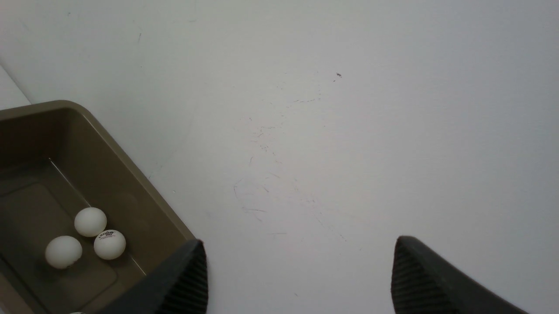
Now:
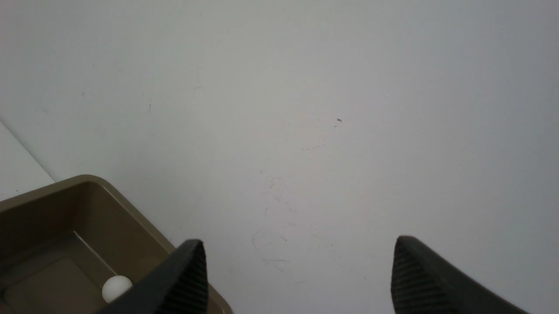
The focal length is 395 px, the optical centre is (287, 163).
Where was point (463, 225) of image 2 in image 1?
[445, 195]
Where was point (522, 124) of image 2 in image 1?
[522, 101]
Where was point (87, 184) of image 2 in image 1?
[66, 110]
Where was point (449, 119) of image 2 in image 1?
[450, 87]
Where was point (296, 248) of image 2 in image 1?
[277, 200]
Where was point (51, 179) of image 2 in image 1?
[27, 101]
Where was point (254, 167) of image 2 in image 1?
[244, 113]
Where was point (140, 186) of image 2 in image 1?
[122, 120]
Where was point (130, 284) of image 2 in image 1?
[104, 218]
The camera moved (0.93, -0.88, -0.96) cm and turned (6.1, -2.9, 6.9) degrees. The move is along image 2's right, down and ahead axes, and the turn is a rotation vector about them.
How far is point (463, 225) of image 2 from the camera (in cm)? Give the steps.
Match in image 1: (445, 195)
Lens distortion: small
With the camera's turn undone = (445, 195) rotated by (-6.1, 2.9, -6.9) degrees = (476, 218)
Disparity in x = 476 - 463 = 13 px
Pixels from centre = 476 - 287 = 189 px
Depth = (focal length * move right - pixels from centre * move ahead) / disparity = (395 * 0.93 - 189 * (-0.96)) / 13 = (367.35 - (-181.44)) / 13 = 548.79 / 13 = 42.2 cm
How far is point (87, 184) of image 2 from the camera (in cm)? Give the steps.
Match in image 1: (66, 110)
Lens distortion: small
With the camera's turn undone = (66, 110) rotated by (-6.1, 2.9, -6.9) degrees = (90, 178)
Disparity in y = 178 - 184 = -6 px, too small to triangulate
Estimated depth: about 56.7 cm
